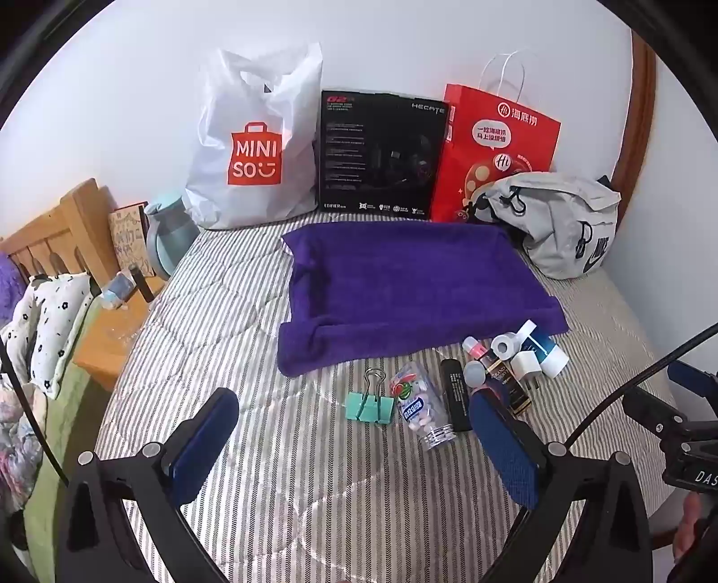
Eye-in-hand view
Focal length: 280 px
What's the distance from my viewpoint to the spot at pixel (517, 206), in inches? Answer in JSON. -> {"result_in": 14.6}
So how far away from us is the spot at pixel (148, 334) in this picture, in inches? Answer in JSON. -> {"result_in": 11.4}
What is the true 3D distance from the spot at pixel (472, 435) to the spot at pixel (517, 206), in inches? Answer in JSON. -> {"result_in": 14.1}
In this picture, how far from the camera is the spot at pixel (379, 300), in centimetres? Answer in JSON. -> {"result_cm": 34.1}
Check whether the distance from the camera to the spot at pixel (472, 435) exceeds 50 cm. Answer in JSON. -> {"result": false}
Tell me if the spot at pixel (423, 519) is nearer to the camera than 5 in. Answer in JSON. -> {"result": false}
